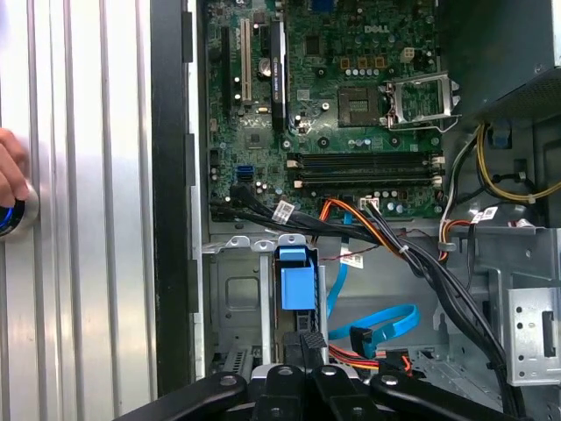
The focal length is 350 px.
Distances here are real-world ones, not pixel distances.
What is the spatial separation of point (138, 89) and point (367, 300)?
342mm

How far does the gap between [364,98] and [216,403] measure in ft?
1.102

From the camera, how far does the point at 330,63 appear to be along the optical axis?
36.6 cm

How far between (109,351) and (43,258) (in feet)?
0.407

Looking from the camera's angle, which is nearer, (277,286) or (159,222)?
(159,222)

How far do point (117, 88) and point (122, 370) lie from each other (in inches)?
12.17

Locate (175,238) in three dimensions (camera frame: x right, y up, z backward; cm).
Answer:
(-6.0, -1.4, -20.3)

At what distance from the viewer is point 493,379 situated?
0.294m

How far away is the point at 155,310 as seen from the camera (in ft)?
0.663

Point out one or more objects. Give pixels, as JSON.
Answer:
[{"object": "blue data cable", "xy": [378, 321]}]

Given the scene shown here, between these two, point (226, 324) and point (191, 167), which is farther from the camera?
point (226, 324)

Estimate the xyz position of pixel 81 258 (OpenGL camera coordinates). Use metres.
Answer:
(-0.214, -0.048, -0.376)

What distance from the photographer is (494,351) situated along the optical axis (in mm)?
248

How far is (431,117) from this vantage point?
34.5 centimetres

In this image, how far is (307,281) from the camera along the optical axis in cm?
22.0

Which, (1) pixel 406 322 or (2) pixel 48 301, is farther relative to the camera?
(2) pixel 48 301

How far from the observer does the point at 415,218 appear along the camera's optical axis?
36.8 cm

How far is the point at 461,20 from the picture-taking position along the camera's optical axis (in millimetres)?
333
